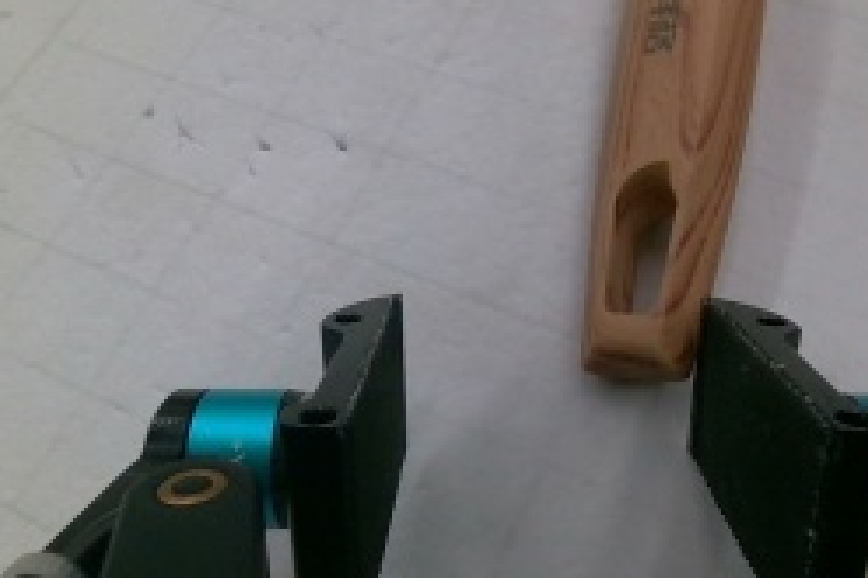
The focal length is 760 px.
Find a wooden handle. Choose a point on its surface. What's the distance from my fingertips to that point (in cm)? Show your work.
Where the fingertips would meet: pixel (544, 376), depth ≈ 11.4 cm
Wooden handle: pixel (694, 22), depth ≈ 11.9 cm
Forward = object depth − fingertip depth = 11.9 − 11.4 = 0.5 cm
Right of the fingertips ≈ 2.4 cm
Down from the fingertips ≈ -5.5 cm
Distance = √(forward² + right² + down²) = √(0.5² + 2.4² + (-5.5)²) = 6.0 cm
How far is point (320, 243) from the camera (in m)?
0.13
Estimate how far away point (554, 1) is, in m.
0.15
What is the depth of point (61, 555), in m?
0.07
